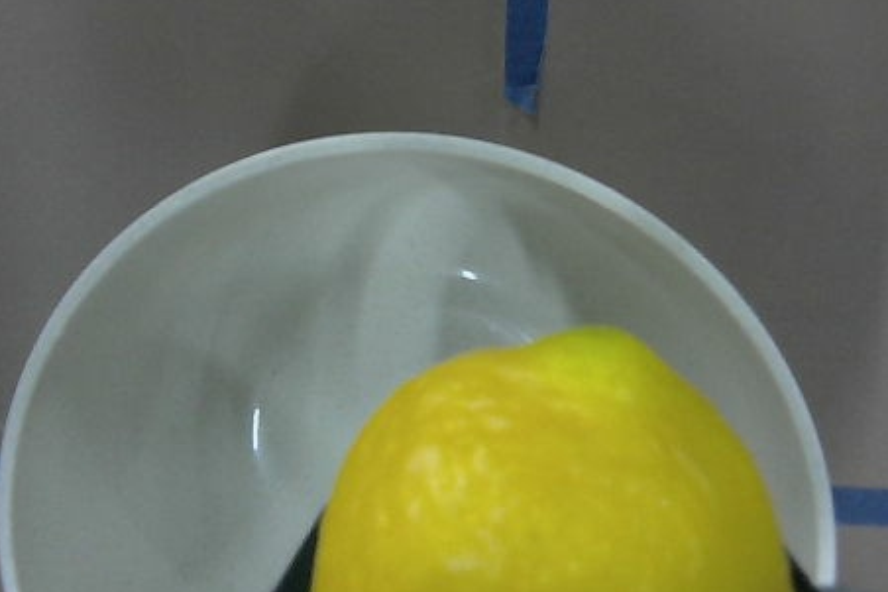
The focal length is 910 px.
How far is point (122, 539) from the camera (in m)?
0.194
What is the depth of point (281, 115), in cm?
22.9
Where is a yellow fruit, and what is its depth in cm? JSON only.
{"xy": [556, 522], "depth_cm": 11.5}
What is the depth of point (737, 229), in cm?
22.2
